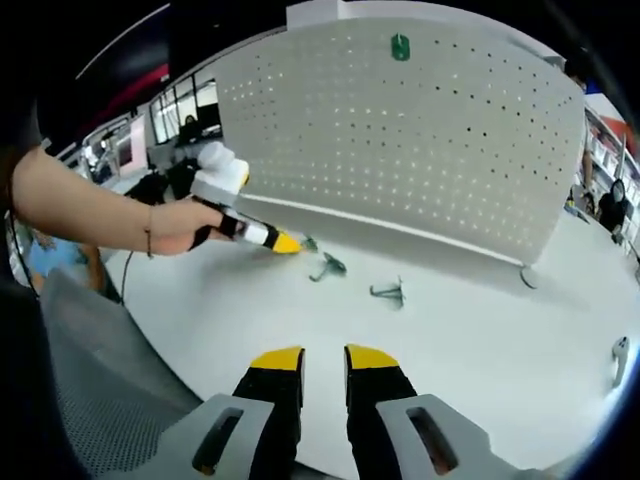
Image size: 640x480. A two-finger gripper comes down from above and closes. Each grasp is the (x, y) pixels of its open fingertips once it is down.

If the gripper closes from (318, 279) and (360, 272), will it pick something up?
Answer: No

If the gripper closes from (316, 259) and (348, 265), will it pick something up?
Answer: No

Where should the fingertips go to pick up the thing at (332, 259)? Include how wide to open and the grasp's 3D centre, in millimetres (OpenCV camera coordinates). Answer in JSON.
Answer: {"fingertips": [[325, 270], [343, 258]], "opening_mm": 35, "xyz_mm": [17, 24, 310]}

